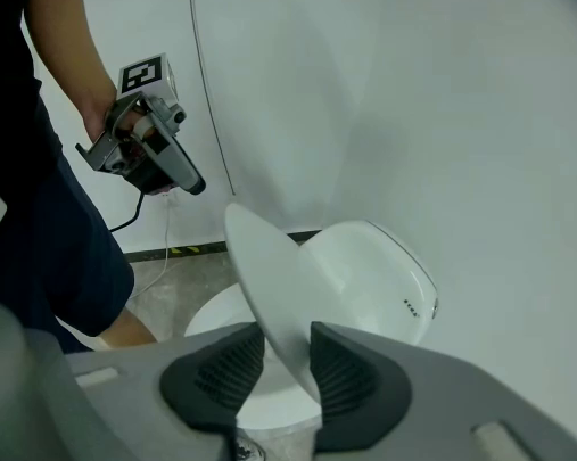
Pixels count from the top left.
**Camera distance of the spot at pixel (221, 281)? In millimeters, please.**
927 millimeters

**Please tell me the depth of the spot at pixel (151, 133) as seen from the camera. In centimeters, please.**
14.8 centimeters

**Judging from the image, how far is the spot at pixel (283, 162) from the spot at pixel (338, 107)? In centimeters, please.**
38.1 centimeters

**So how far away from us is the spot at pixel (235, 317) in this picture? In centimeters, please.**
40.3 centimeters

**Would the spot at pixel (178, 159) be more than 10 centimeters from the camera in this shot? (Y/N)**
Y

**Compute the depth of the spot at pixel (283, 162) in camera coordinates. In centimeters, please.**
83.8 centimeters

